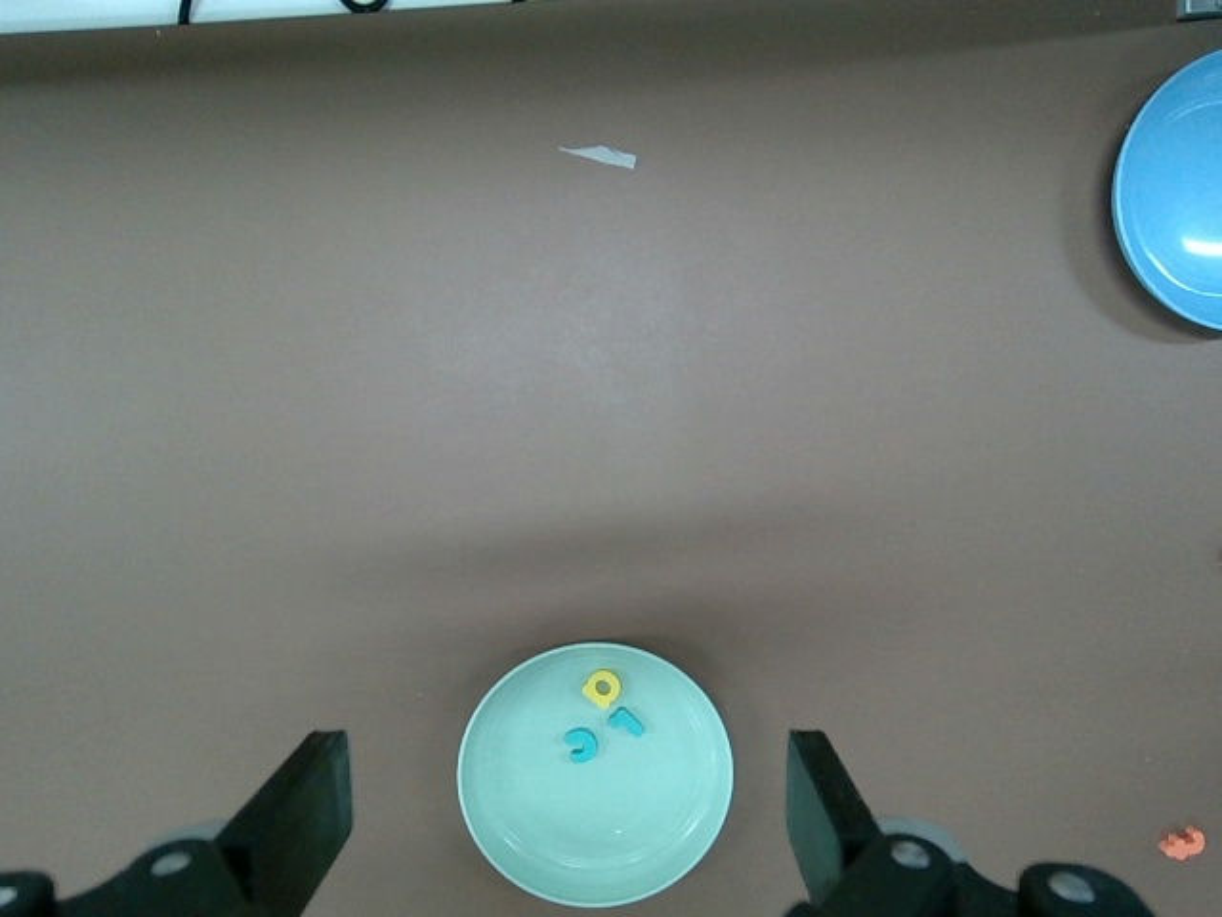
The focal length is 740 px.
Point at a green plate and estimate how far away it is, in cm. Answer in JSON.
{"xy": [596, 782], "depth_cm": 55.1}
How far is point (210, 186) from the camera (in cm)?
51.7
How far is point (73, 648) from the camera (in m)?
0.539
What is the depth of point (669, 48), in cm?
51.9
